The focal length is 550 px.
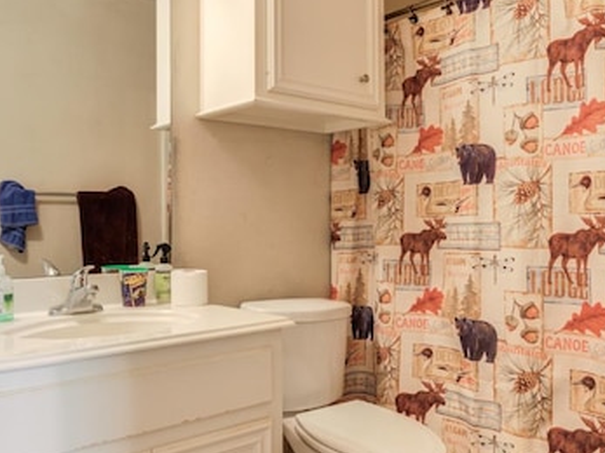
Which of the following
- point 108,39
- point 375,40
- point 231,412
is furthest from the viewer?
point 375,40

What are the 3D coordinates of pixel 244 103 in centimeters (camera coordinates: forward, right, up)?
(171, -18, 38)

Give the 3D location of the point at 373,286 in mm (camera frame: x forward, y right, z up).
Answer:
(2277, 278, -241)

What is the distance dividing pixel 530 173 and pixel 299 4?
93 cm

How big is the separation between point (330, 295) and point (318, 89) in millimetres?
904

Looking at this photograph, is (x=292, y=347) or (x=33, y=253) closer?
(x=33, y=253)

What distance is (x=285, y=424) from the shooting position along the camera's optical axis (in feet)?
6.01

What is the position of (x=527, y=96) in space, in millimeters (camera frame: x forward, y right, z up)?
(1896, 720, 424)

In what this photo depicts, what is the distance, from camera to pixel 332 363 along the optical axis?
2020 mm

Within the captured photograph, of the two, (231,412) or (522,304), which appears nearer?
(231,412)

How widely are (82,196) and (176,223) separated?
12.8 inches

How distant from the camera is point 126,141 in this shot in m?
1.73

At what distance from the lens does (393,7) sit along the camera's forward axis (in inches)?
103

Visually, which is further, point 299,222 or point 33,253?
point 299,222

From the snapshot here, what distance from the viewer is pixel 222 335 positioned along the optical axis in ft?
4.48

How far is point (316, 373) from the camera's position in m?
1.97

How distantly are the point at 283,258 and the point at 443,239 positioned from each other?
597mm

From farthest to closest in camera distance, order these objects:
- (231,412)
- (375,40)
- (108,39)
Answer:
(375,40), (108,39), (231,412)

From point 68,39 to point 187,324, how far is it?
947mm

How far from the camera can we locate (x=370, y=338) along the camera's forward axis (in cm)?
229

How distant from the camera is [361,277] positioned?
2311mm

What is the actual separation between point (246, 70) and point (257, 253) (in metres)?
0.69

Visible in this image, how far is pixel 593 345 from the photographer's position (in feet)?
5.82
